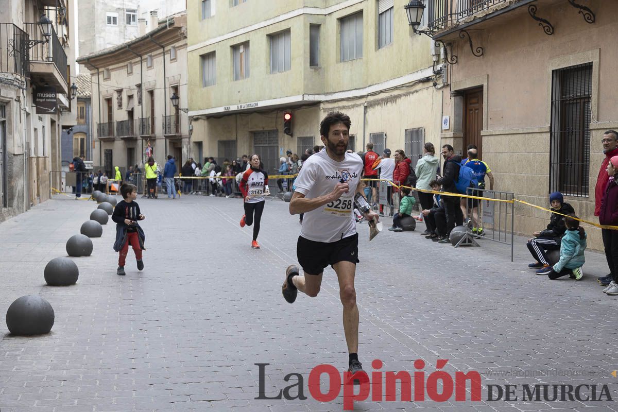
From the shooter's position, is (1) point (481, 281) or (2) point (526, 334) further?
(1) point (481, 281)

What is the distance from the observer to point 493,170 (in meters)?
16.0

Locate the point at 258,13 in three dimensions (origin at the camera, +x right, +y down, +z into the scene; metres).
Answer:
(-2.04, -7.83, 29.77)

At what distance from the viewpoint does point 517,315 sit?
750cm

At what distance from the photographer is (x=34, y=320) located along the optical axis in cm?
651

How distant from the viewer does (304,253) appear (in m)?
5.72

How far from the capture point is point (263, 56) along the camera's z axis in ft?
97.1

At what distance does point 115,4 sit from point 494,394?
59.5 metres

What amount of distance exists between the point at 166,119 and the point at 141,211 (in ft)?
65.4

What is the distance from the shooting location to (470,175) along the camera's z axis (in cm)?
1380

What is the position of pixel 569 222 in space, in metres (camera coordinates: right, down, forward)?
(3.29, 0.21, 9.26)

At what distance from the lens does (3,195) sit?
19094 mm

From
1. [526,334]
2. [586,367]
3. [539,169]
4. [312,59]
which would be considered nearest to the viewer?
[586,367]

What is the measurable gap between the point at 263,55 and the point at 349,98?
18.2ft

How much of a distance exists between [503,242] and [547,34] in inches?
158

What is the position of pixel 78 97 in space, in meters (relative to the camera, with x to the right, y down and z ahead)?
(-19.46, -9.17, 61.78)

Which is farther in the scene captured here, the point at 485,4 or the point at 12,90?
the point at 12,90

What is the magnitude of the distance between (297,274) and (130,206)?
4298 mm

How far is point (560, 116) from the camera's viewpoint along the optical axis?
45.0 feet

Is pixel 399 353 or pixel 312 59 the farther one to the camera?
pixel 312 59

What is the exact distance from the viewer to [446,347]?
243 inches

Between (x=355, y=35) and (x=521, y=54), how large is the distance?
37.0 feet

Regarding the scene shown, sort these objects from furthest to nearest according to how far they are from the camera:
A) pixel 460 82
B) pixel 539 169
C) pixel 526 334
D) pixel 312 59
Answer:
1. pixel 312 59
2. pixel 460 82
3. pixel 539 169
4. pixel 526 334
